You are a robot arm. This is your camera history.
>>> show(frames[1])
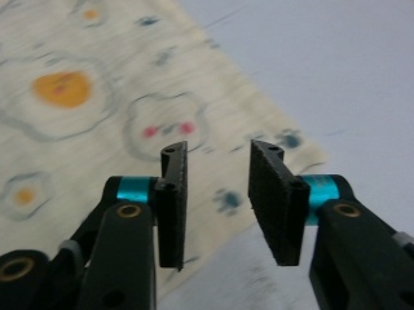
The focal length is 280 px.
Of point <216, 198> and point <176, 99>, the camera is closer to point <216, 198>.
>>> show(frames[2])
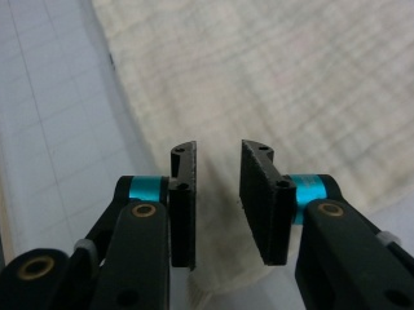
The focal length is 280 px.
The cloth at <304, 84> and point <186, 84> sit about 5.9 centimetres from each other.
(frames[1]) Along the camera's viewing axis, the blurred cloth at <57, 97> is 18.8 centimetres out.
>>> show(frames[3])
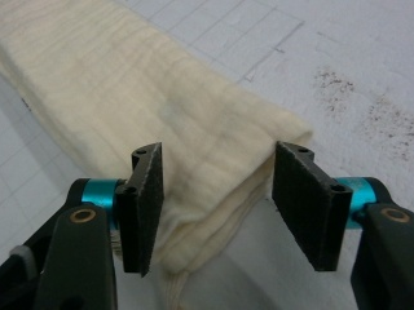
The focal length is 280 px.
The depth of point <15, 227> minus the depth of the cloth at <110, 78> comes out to -3.6 centimetres.
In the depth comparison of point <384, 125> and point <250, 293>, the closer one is point <250, 293>.
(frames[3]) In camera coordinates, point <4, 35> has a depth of 17.6 centimetres.
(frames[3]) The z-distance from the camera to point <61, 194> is 12.4 centimetres.
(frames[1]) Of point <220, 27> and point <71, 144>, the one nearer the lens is point <71, 144>.
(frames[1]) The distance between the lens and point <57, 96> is 18.8 centimetres.
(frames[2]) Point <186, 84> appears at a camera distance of 14.9 centimetres.
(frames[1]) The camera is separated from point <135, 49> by 21.3 centimetres.
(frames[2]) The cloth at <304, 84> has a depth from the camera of 14.2 centimetres.
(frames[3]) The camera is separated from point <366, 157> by 11.3 centimetres.
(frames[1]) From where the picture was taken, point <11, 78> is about 19.0 centimetres away.
